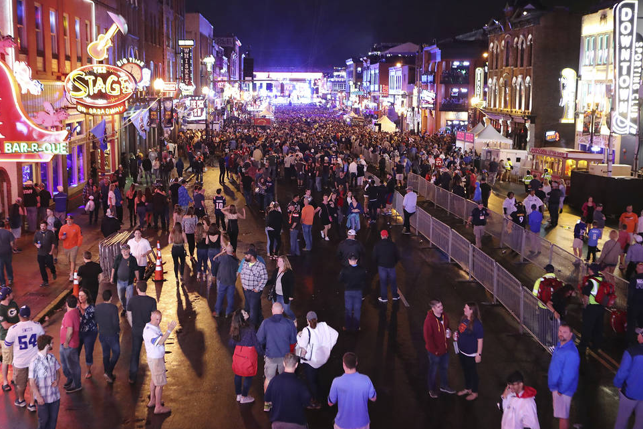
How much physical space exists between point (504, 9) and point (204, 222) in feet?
140

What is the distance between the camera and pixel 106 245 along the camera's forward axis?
16.7 m

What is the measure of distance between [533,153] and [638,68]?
649cm

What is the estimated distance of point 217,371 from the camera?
10.9 meters

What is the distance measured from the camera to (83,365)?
36.8 feet

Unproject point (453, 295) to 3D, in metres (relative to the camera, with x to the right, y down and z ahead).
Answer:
(2.80, 1.71, 15.56)

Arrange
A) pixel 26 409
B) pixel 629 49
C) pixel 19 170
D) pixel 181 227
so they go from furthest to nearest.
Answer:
1. pixel 629 49
2. pixel 19 170
3. pixel 181 227
4. pixel 26 409

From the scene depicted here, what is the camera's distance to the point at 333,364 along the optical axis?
11346 millimetres

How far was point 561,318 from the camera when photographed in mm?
12396

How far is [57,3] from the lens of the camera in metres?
26.7

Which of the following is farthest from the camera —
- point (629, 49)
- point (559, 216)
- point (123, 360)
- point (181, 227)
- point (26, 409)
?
point (629, 49)

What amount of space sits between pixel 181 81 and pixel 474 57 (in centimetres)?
2957

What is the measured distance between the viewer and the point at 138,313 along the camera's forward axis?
10.2 meters

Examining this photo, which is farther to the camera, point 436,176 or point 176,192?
point 436,176

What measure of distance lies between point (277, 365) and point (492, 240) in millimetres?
13932

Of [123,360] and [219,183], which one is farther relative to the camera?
[219,183]

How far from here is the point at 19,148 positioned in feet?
56.9

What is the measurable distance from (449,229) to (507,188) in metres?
18.3

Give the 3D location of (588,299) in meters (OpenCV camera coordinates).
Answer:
(4.24, 1.34, 11.64)

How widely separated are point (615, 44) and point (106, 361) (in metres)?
29.4

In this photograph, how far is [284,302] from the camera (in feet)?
39.1

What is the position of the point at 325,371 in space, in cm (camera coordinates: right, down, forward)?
(7, 237, 1102)

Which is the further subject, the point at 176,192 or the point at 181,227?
the point at 176,192
